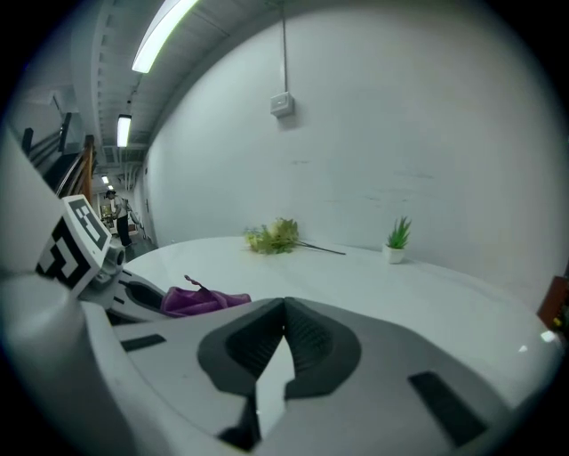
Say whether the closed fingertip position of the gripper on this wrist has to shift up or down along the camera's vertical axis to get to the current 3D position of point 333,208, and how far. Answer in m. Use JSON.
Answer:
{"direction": "up", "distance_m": 0.129}

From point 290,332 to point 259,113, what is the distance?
77.9cm

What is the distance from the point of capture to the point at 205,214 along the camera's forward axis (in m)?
0.878

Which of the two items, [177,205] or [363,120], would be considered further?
[177,205]

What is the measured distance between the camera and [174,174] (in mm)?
1093

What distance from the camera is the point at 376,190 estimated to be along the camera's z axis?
384 mm

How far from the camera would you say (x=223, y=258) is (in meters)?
0.391

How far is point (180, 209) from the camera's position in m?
1.117

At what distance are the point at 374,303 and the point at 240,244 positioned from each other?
1.535 feet

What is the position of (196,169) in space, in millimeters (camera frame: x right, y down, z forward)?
(-679, -456, 857)

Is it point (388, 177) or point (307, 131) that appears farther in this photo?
point (307, 131)

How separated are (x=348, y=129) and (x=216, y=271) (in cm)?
60.6

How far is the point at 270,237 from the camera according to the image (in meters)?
0.438

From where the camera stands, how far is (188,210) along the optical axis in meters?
1.031

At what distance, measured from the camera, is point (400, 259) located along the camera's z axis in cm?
30.8

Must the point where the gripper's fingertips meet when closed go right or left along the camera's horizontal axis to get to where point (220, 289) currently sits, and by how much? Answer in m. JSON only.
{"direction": "left", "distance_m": 0.127}

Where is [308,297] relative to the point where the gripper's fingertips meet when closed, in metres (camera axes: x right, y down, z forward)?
(0.048, 0.072, 0.124)

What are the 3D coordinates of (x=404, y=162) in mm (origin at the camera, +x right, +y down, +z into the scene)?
(377, -215, 319)

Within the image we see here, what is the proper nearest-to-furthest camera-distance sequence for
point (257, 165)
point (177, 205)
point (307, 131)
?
point (307, 131) < point (257, 165) < point (177, 205)

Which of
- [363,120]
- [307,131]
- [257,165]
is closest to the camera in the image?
[363,120]

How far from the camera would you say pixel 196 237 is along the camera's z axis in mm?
1023

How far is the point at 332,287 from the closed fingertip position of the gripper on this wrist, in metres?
0.192

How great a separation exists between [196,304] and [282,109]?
2.143ft

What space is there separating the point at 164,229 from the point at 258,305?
7.585ft

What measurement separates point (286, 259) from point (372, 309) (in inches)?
9.91

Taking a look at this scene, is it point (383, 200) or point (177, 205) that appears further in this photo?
point (177, 205)

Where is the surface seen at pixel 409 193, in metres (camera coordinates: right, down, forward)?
(0.395, -0.116, 0.332)
